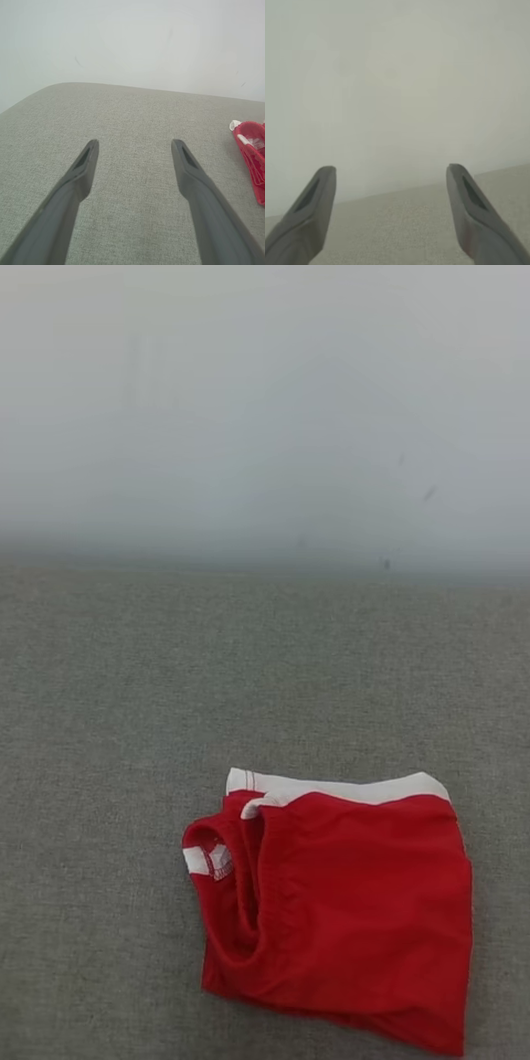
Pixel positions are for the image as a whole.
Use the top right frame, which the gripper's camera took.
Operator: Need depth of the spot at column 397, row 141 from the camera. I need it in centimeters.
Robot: Depth: 59.8 centimeters.
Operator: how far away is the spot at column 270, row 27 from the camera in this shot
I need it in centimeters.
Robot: The camera is 58.6 centimeters from the spot at column 270, row 27.
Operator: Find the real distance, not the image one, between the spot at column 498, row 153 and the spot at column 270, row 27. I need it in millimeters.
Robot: Best guess: 525 millimeters.
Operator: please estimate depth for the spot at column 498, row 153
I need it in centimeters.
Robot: Close to 55.1 centimeters.
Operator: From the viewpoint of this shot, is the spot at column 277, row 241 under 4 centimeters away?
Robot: No
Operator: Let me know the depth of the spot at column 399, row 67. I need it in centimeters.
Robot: It's about 54.7 centimeters away.
